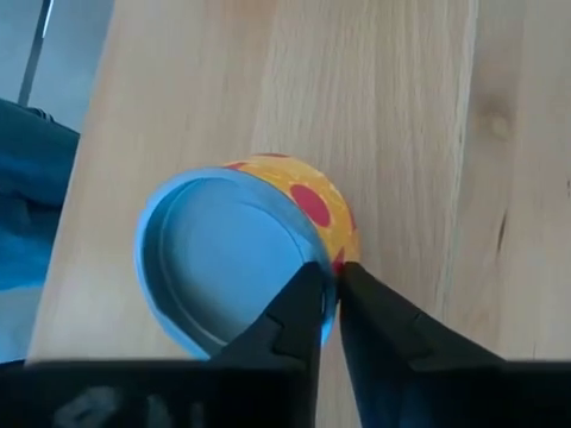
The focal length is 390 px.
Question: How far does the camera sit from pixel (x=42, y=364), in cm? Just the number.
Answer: 3.5

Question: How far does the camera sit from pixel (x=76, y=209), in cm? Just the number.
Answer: 20.9

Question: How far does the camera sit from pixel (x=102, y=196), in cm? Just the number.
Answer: 20.3

